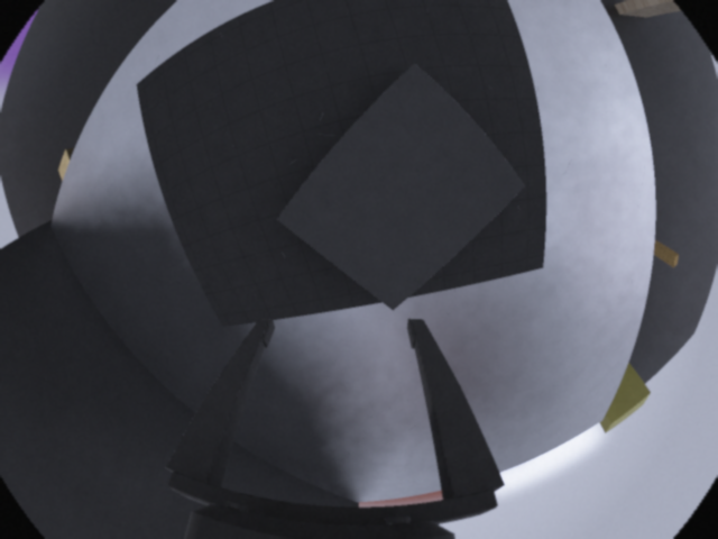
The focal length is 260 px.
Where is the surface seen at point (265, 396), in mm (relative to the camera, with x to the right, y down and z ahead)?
(-161, 219, 385)

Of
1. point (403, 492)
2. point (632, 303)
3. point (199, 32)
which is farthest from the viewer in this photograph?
point (403, 492)

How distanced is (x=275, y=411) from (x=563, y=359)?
0.527 meters

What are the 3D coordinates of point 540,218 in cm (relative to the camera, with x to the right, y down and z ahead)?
(19.6, -5.5, 22.7)

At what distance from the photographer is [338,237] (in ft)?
0.707

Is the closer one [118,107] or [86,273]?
[118,107]

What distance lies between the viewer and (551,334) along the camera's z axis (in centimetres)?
30.3

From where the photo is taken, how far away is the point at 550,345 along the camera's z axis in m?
0.313

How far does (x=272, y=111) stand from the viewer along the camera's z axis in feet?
0.640

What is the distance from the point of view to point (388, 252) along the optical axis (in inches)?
8.65

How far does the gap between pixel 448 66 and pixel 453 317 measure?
269mm

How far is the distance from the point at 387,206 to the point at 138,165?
0.303 metres

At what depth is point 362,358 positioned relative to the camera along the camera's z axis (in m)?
0.326

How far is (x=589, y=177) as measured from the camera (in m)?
0.201

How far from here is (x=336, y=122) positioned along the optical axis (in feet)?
0.656

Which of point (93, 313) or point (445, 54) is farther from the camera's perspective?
point (93, 313)

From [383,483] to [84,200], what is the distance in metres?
0.988
